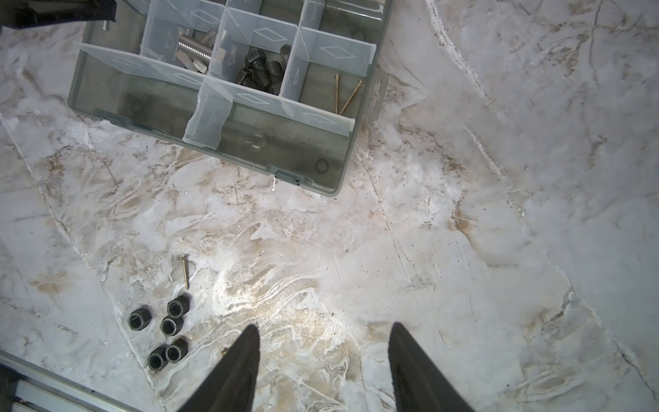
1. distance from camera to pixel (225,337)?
about 11.0 inches
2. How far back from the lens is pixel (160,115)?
about 11.1 inches
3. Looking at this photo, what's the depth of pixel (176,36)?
about 10.0 inches
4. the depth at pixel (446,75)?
about 9.9 inches
